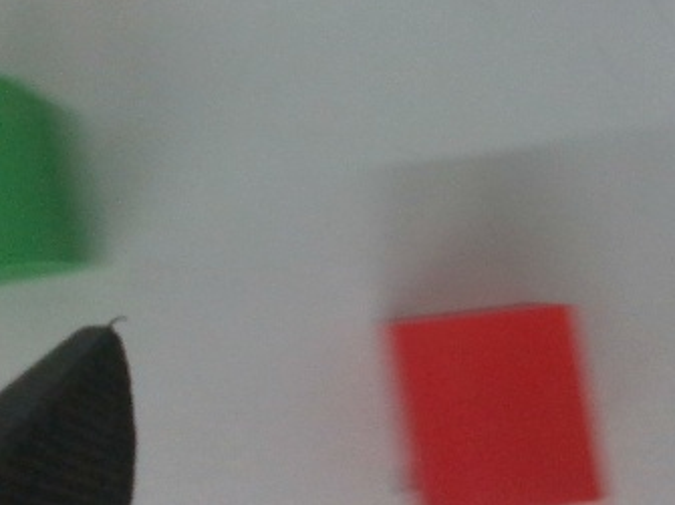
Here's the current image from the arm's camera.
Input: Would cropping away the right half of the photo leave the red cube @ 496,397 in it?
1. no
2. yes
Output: 1
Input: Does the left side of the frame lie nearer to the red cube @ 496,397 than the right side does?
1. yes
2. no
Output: 2
